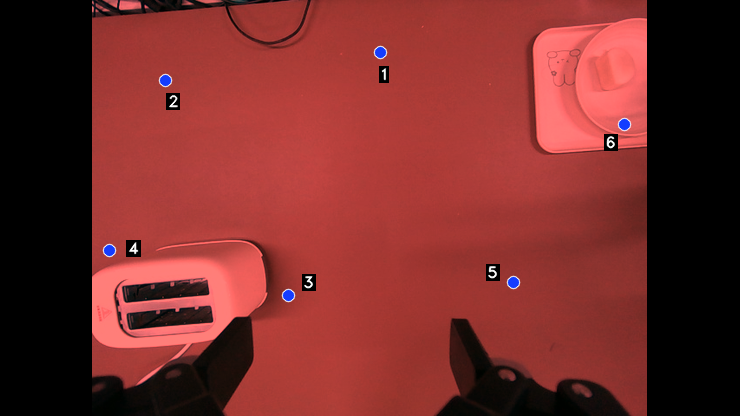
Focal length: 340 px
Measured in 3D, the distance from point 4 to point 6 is 99.8 cm.
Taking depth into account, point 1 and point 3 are 48.8 cm apart.
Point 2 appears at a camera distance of 62.1 cm.
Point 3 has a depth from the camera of 64.6 cm.
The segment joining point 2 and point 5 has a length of 75.6 cm.
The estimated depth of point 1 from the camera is 61.2 cm.
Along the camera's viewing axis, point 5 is 63.6 cm out.
